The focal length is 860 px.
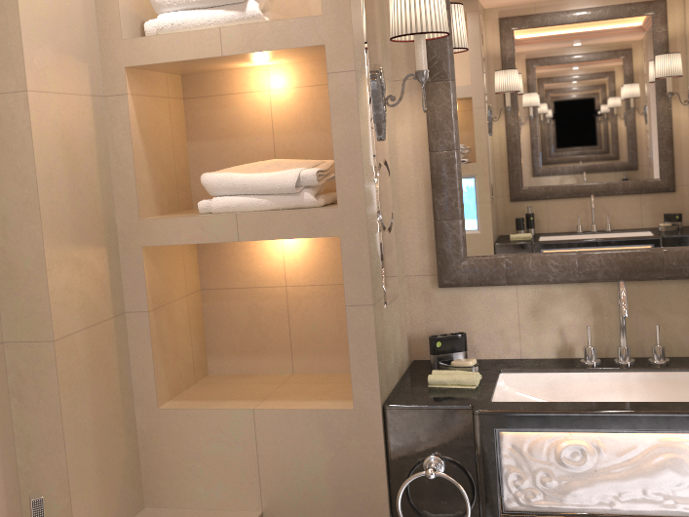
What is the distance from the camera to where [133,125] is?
2515 millimetres

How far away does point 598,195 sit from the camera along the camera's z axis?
8.70 feet

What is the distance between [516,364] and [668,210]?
2.16ft

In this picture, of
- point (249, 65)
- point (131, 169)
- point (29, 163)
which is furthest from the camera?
point (249, 65)

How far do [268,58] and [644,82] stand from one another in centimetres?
113

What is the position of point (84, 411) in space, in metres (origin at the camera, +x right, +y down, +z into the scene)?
(-0.70, 0.41, 2.35)

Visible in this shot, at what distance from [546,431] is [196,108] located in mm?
1494

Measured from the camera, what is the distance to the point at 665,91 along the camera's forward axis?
8.40 ft

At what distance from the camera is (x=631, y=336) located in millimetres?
2705

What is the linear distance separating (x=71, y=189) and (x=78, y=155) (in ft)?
0.34

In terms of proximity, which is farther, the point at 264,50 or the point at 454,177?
the point at 454,177

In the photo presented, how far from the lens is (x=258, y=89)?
2771 millimetres

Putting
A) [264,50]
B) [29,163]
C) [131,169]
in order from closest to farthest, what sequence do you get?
[29,163], [264,50], [131,169]

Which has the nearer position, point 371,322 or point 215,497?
point 371,322

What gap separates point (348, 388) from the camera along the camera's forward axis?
2.65 m

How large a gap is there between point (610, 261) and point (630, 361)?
1.00 feet

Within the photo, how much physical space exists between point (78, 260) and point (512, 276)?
4.30 feet

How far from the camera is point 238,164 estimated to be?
2.82 metres

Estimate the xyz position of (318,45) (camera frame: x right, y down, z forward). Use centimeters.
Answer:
(-7, -58, 232)

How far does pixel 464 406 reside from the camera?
2363 millimetres

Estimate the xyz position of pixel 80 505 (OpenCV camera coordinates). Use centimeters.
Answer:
(-70, 65, 232)

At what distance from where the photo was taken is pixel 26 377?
226 cm

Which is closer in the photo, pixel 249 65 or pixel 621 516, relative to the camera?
pixel 621 516
